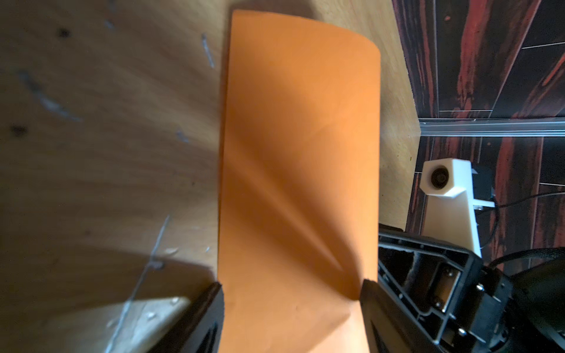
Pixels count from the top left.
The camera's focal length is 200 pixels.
Depth difference? the spot at (490, 194) vs. the spot at (114, 266). No need to be exact. Spell it out.

nine centimetres

Can you tell how far the spot at (404, 177) is from the camera? No need to be exact. Spell it out.

forty-eight centimetres

Which is the more faraway one, the spot at (329, 309) or the spot at (395, 318)?

the spot at (329, 309)

Can you tell how far the spot at (232, 41) is from the camera? No need to be exact. Spell it out.

nine centimetres

Tell me if the spot at (258, 224) is nearer to the camera than 15 centimetres. Reply YES or NO.

YES

